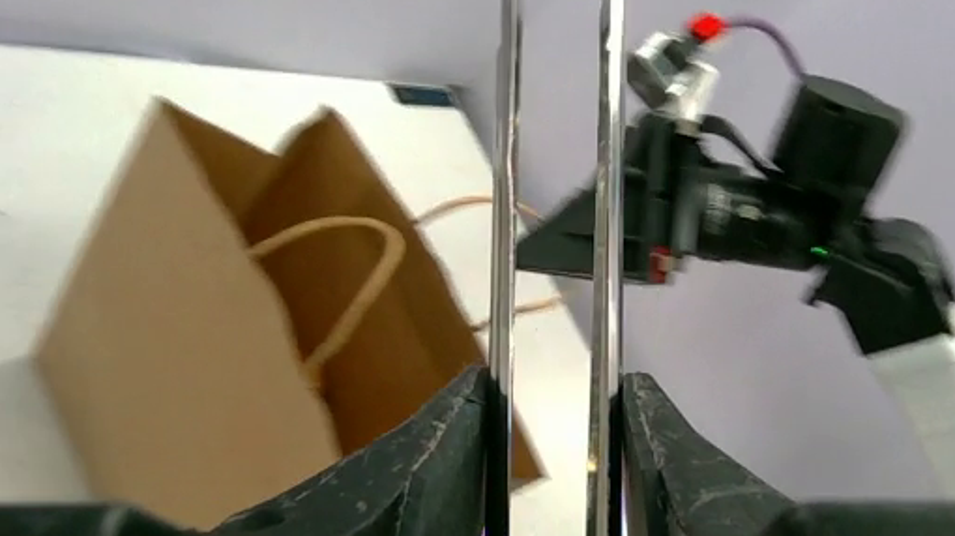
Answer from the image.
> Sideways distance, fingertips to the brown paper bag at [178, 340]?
Maybe 22.4 cm left.
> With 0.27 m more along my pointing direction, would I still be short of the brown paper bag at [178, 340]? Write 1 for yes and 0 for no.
0
